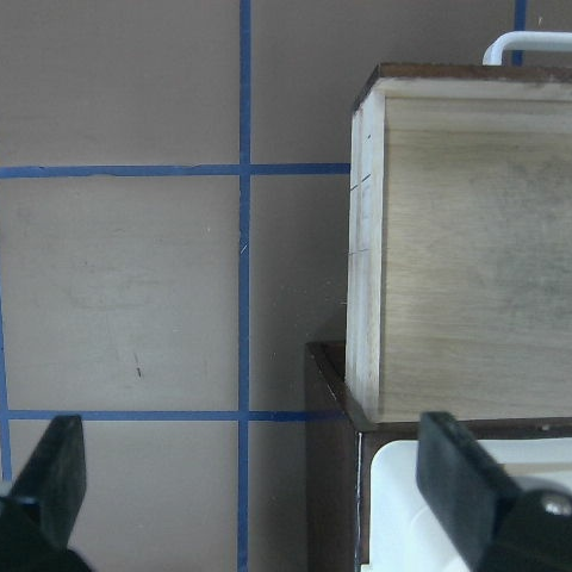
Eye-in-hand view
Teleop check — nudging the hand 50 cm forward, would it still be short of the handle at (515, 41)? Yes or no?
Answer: No.
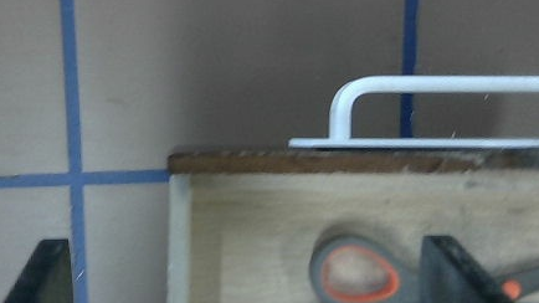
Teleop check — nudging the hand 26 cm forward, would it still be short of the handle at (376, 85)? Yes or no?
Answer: No.
